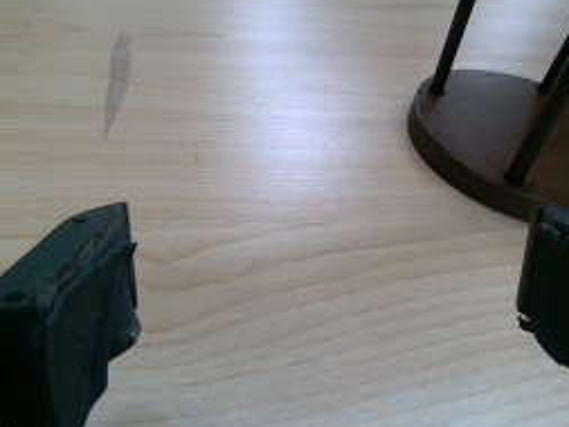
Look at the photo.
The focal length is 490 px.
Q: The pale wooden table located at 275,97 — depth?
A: That's 228 millimeters.
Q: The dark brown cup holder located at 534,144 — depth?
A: That's 178 millimeters.
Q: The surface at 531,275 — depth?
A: That's 96 millimeters.
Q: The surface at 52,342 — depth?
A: That's 66 millimeters.
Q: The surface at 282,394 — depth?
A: That's 124 millimeters.
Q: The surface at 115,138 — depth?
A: That's 189 millimeters.
